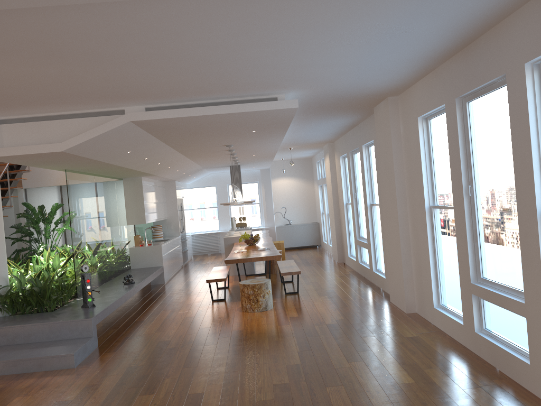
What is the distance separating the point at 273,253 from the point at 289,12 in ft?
16.4

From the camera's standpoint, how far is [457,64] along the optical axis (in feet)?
13.6

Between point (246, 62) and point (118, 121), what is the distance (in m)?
1.84

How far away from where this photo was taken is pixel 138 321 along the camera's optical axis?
6696 millimetres

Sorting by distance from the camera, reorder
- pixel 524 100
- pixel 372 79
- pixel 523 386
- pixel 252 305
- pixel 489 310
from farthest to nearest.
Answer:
1. pixel 252 305
2. pixel 372 79
3. pixel 489 310
4. pixel 523 386
5. pixel 524 100

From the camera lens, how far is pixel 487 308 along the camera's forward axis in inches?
163

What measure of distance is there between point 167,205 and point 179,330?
665 cm

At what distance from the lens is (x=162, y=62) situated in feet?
12.0

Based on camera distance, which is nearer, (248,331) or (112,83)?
(112,83)

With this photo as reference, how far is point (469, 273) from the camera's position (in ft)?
14.0

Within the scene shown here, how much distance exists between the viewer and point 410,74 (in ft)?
15.6

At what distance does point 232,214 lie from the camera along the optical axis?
49.3 feet

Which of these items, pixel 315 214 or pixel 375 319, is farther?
pixel 315 214

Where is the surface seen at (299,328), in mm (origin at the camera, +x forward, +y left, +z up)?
(5604, -344, -1501)

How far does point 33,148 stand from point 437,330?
4718mm

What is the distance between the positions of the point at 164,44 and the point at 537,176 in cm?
270

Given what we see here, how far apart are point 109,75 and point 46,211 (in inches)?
297

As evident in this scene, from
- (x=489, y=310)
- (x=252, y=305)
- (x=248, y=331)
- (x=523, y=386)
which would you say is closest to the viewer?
(x=523, y=386)

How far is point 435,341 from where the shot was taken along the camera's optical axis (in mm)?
4707

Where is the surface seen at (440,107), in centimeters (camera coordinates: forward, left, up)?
(463, -168, 95)

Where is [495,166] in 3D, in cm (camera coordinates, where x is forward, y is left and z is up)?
(380, -182, 29)

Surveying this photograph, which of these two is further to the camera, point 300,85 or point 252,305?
point 252,305

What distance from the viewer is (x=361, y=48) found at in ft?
12.3
